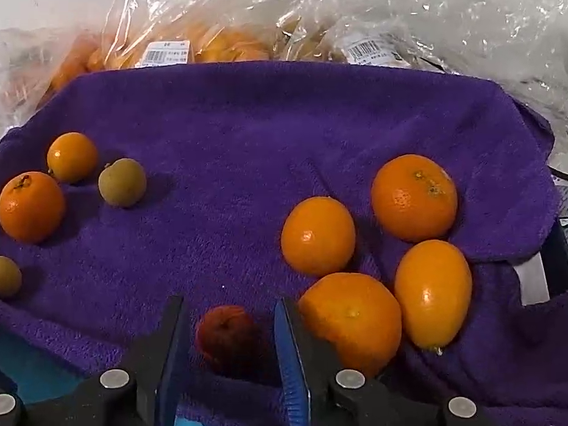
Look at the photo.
Reading the picture like a line of English text, which of the oval orange fruit at x=432, y=280 or the small brown fruit at x=124, y=178 would you reach last?
Answer:
the oval orange fruit
Suppose this picture is shown in an ordinary, unmirrored preview. Does the small brown fruit at x=124, y=178 appear on the right or left side of the oval orange fruit at x=432, y=280?
Answer:
left
With focus locked on the small brown fruit at x=124, y=178, does the oval orange fruit at x=432, y=280 sit in front of the focus or behind the focus?
Answer:
in front of the focus
With only the camera's flash as light, would the oval orange fruit at x=432, y=280 receive less flash light than the small brown fruit at x=124, y=178?
Answer:
no
